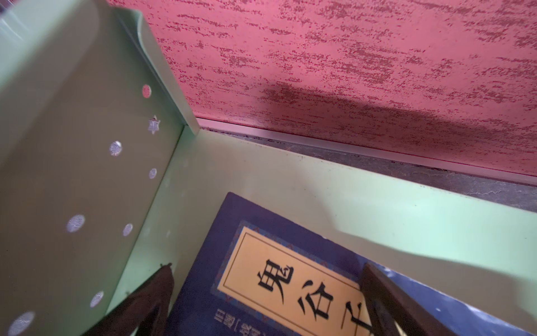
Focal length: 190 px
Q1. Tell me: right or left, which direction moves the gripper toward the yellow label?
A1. Right.

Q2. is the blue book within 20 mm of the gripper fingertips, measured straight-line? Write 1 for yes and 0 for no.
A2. 1

